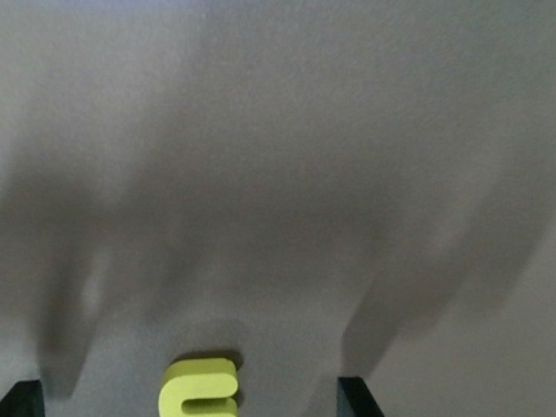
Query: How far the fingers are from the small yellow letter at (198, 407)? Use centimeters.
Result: about 1.2 centimeters
